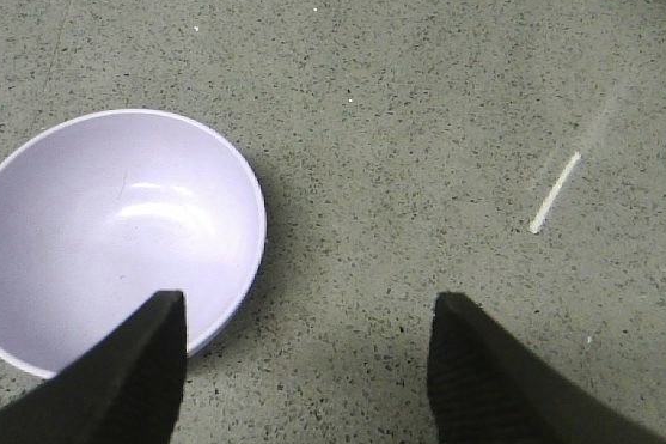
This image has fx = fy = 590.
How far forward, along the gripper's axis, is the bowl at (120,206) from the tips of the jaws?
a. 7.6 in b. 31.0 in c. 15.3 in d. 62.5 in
a.
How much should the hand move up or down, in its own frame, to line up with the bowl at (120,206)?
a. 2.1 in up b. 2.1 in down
b.
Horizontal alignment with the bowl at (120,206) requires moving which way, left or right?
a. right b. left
b.
